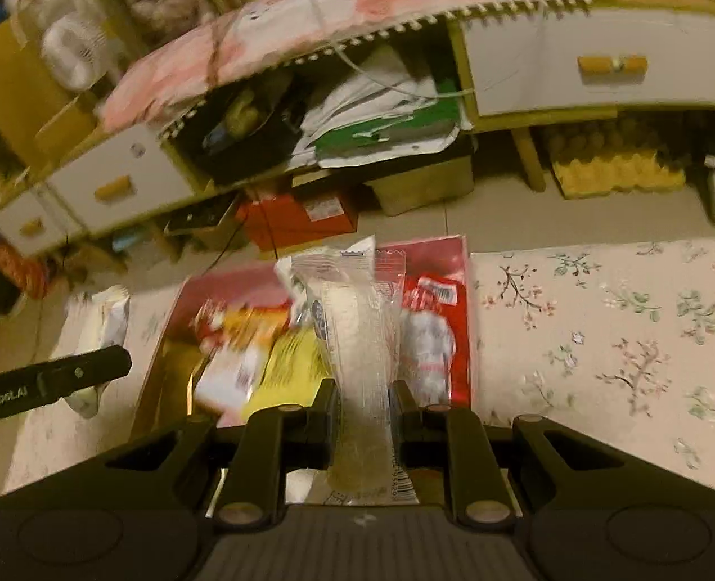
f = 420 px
Query: The surface at 124,455 and the surface at 670,427: distance (mm)? Just the number.
Result: 271
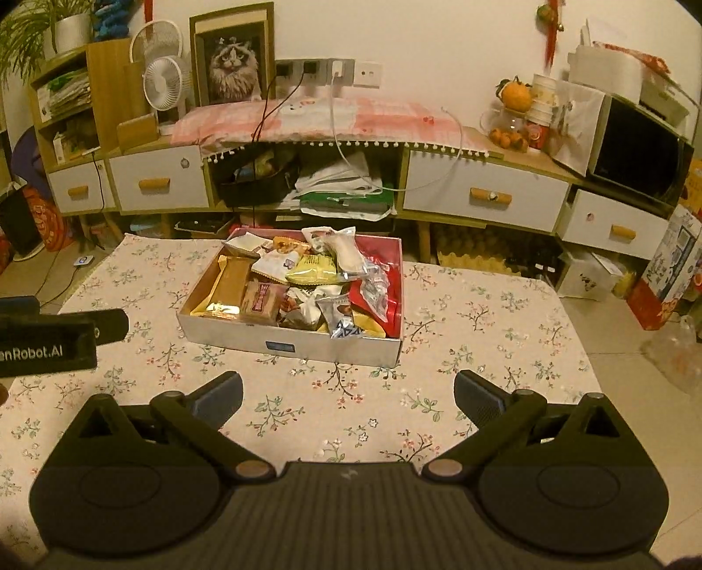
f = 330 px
Query: The surface at 142,268 and the surface at 509,121: distance (mm)? Just the number.
Result: 1008
